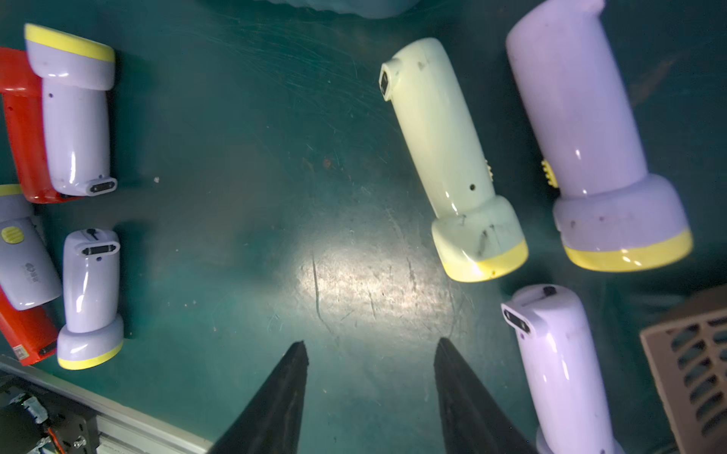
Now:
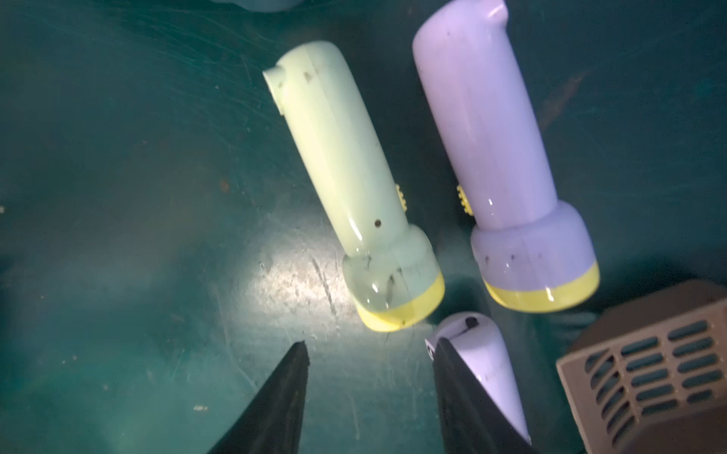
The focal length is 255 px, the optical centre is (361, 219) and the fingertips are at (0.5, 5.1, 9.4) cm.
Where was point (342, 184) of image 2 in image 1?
[439, 155]
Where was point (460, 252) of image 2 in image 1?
[539, 226]
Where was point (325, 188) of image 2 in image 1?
[423, 158]
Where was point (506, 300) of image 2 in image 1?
[591, 263]
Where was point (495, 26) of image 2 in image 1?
[590, 15]
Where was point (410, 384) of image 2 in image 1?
[481, 353]
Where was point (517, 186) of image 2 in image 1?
[607, 156]
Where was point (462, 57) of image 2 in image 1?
[556, 44]
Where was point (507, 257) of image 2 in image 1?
[596, 219]
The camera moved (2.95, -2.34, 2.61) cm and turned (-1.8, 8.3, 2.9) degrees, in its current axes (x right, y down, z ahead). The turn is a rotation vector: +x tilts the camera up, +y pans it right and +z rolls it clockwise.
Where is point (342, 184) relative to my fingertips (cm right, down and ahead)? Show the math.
Match in image 1: (439, 155)
Lens distortion: small
With the camera's turn undone = (439, 155) rotated by (1.8, -8.3, -2.9) degrees = (397, 146)
Shift in x = 397 - 342 = 55 px
Pixels from centre = 397 - 361 = 36 px
Depth = (focal length * move right - pixels from centre * move ahead) / shift = (255 * 2.95 - 36 * 2.61) / 55 = (752.25 - 93.96) / 55 = 658.29 / 55 = 12.0 cm
Right of the camera = (x - centre x) * depth / focal length = (342 - 361) * 12.0 / 255 = -0.9 cm
Down from the camera = (y - centre y) * depth / focal length = (184 - 219) * 12.0 / 255 = -1.6 cm
From the fingertips = (right, down, depth) - fingertips = (-0.9, -1.6, 12.0) - (0.5, 5.1, 9.4) = (-1.4, -6.7, 2.6) cm
Would closing now pinch that exact spot? no
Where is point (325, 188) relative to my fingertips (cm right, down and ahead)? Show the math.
Match in image 1: (423, 158)
Lens distortion: small
With the camera's turn undone = (423, 158) rotated by (1.8, -8.3, -2.9) degrees = (382, 149)
Shift in x = 382 - 325 = 57 px
Pixels from centre = 382 - 361 = 21 px
Depth = (focal length * move right - pixels from centre * move ahead) / shift = (255 * 2.95 - 21 * 2.61) / 57 = (752.25 - 54.81) / 57 = 697.44 / 57 = 12.2 cm
Right of the camera = (x - centre x) * depth / focal length = (325 - 361) * 12.2 / 255 = -1.7 cm
Down from the camera = (y - centre y) * depth / focal length = (188 - 219) * 12.2 / 255 = -1.5 cm
From the fingertips = (right, down, depth) - fingertips = (-1.7, -1.5, 12.2) - (0.5, 5.1, 9.4) = (-2.2, -6.6, 2.8) cm
Would closing now pinch that exact spot? no
